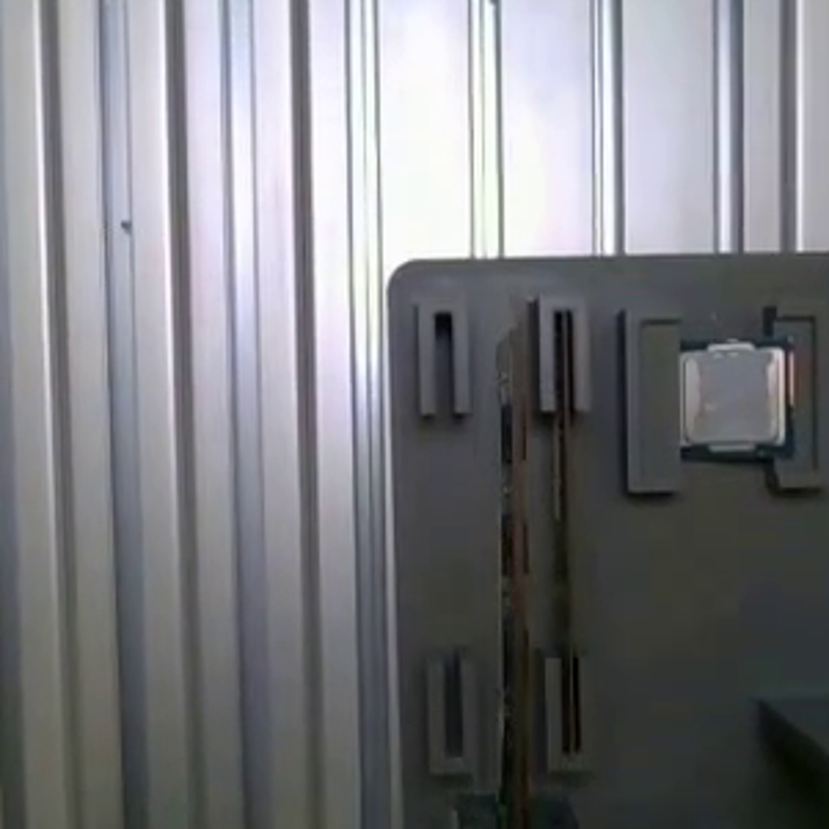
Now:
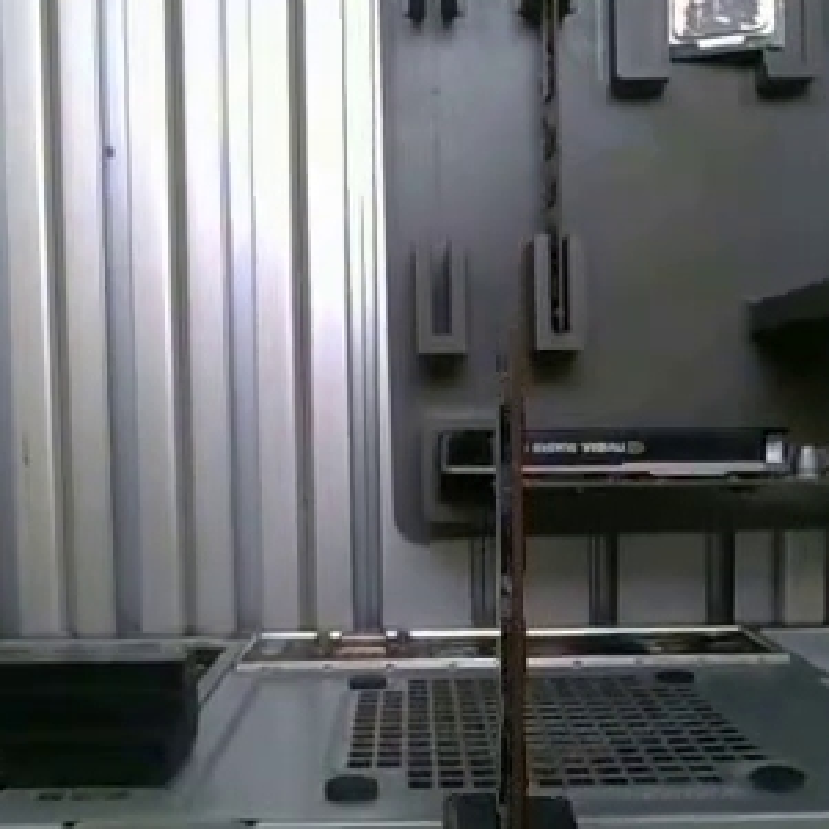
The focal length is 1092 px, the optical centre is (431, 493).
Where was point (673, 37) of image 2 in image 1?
[684, 440]
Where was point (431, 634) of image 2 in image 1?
out of view
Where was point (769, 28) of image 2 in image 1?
[780, 439]
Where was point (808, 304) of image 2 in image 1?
[817, 758]
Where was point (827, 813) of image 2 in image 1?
out of view
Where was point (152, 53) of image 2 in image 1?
[164, 450]
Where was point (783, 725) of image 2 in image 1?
out of view
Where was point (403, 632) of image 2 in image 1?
out of view
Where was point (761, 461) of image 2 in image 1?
out of view
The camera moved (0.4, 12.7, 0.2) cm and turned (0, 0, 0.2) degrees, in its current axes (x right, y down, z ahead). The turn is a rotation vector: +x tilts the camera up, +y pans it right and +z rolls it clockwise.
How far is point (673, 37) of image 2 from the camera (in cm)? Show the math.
Match in image 1: (684, 440)
Lens distortion: small
Without the rotation = (684, 440) rotated by (0, 0, -0.2) degrees = (684, 439)
Shift in y = 439 − 37 = 402 px
Pixels from centre = 439 − 493 = -54 px
Depth = (focal length × move down − pixels from centre × move ahead) / shift = (1092 × 12.7 − (-54) × 0.2) / 402 = (13868.4 − (-10.8)) / 402 = 13879.2 / 402 = 34.5 cm
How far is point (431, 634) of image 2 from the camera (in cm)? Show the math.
Match in image 1: out of view, so can't triangulate
Depth ≈ 35.2 cm
